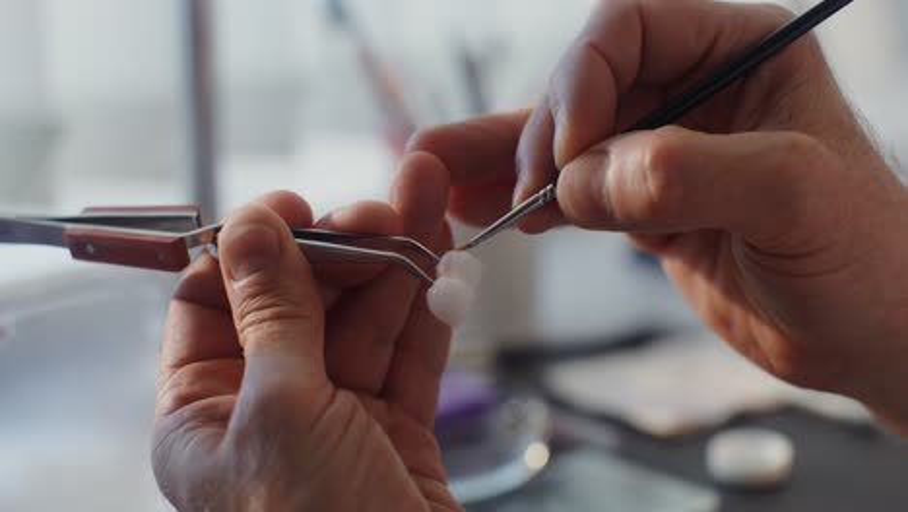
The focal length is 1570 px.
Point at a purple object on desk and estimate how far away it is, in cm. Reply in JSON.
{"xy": [464, 400], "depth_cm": 69.2}
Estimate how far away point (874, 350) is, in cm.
50.1
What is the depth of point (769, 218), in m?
0.453
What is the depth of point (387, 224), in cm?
48.5
